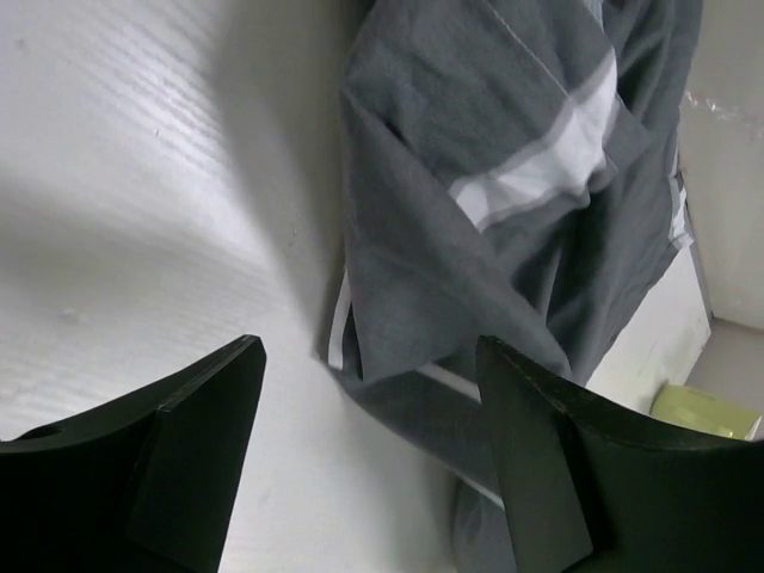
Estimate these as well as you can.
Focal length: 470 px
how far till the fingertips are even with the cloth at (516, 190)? 6.6 cm.
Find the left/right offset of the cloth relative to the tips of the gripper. Right by 5.8 cm.
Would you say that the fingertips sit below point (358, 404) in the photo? No.
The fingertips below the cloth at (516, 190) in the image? Yes.
